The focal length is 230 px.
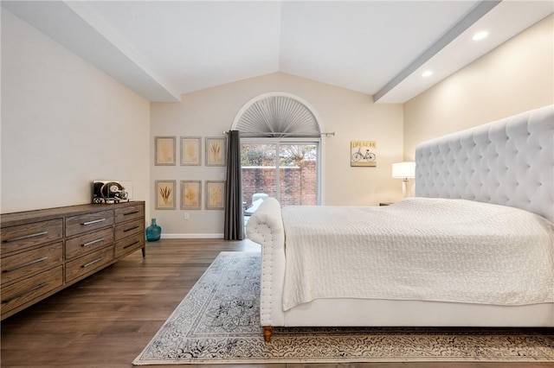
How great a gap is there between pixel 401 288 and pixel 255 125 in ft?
11.3

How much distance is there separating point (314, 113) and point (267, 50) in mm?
1287

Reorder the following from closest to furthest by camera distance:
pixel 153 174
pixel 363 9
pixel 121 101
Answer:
pixel 363 9 → pixel 121 101 → pixel 153 174

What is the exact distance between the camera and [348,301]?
54.1 inches

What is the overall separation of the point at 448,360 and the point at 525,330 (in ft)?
2.36

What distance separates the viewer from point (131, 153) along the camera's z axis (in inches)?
140

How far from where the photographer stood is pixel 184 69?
3.38 metres

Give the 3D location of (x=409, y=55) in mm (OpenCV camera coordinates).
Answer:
(1646, -1593, 2863)

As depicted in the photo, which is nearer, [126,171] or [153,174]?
[126,171]

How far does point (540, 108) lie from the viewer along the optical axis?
1723mm

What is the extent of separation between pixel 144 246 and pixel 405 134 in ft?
14.5

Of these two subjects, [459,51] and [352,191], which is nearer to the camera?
[459,51]

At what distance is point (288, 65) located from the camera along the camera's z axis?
3820mm

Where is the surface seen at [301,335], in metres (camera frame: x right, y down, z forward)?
(0.15, 0.95, 1.45)

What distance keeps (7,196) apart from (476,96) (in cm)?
447

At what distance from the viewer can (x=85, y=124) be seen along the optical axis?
8.64ft

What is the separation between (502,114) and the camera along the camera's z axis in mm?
2205

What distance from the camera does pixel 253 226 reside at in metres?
1.38

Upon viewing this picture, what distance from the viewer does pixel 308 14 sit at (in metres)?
2.55

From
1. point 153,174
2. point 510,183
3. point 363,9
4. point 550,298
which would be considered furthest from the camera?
point 153,174

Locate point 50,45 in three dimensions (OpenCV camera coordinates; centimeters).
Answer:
(-216, -132, 220)

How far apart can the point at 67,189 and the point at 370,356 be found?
10.0ft
